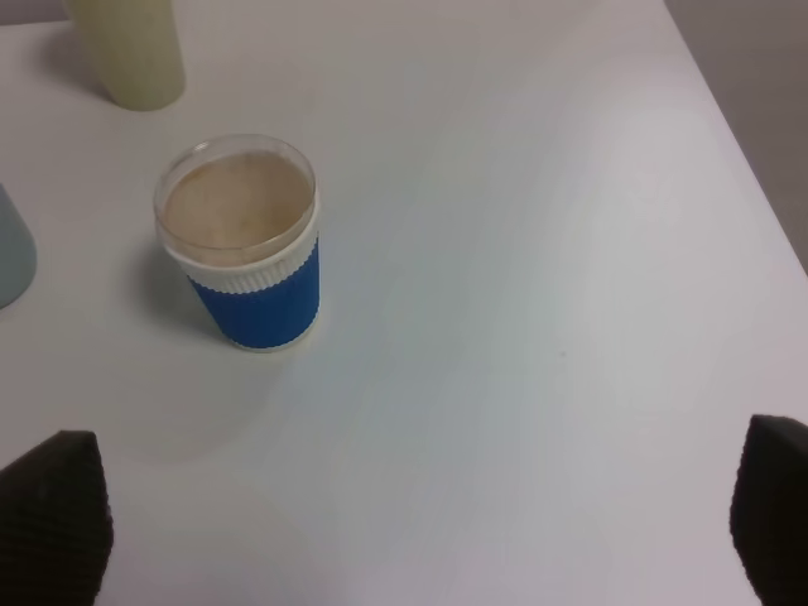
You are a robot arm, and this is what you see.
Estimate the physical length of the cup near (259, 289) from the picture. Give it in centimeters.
~10.5 cm

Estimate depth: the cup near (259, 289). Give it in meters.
~0.344 m

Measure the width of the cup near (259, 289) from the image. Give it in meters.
~0.068 m

